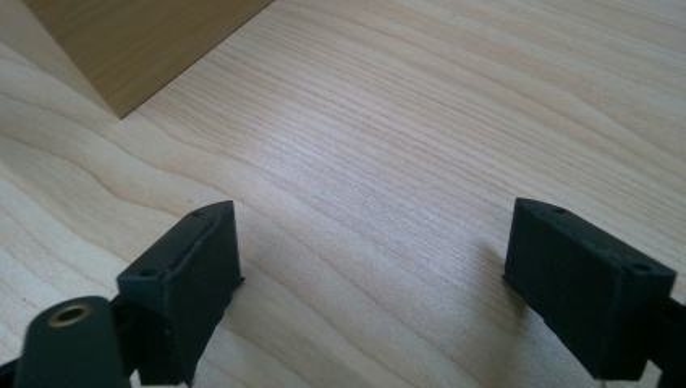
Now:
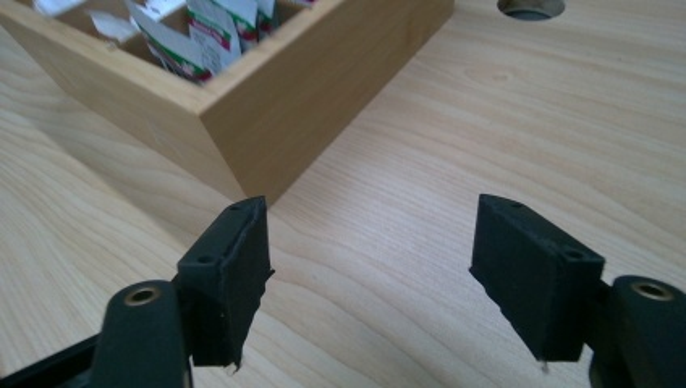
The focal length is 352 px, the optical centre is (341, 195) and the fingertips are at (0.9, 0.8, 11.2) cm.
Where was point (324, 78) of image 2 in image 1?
out of view
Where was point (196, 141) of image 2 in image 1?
out of view
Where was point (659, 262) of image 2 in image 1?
[655, 188]
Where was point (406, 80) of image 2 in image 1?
out of view
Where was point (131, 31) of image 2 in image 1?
out of view
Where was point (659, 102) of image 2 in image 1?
[656, 3]
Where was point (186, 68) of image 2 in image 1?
out of view
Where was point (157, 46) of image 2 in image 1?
out of view
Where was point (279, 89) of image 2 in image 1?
out of view
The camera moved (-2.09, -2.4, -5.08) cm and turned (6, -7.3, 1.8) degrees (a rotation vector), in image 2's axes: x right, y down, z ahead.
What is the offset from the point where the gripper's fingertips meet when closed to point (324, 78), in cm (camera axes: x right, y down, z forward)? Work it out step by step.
In image 1: out of view, so can't triangulate
Estimated depth ≈ 18.4 cm
Right of the camera = (x - centre x) × depth / focal length = (324 - 341) × 18.4 / 352 = -0.9 cm
Down from the camera = (y - centre y) × depth / focal length = (78 - 195) × 18.4 / 352 = -6.1 cm
Offset = (right, down, depth) - fingertips = (-0.9, -6.1, 18.4) - (0.9, 0.8, 11.2) = (-1.8, -6.9, 7.2) cm
Would the fingertips close on that exact spot? no
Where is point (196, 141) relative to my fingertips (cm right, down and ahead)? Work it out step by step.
In image 1: out of view, so can't triangulate
Estimated depth ≈ 15.7 cm
Right of the camera = (x - centre x) × depth / focal length = (196 - 341) × 15.7 / 352 = -6.5 cm
Down from the camera = (y - centre y) × depth / focal length = (141 - 195) × 15.7 / 352 = -2.4 cm
Offset = (right, down, depth) - fingertips = (-6.5, -2.4, 15.7) - (0.9, 0.8, 11.2) = (-7.4, -3.2, 4.5) cm
Would the fingertips close on that exact spot? no
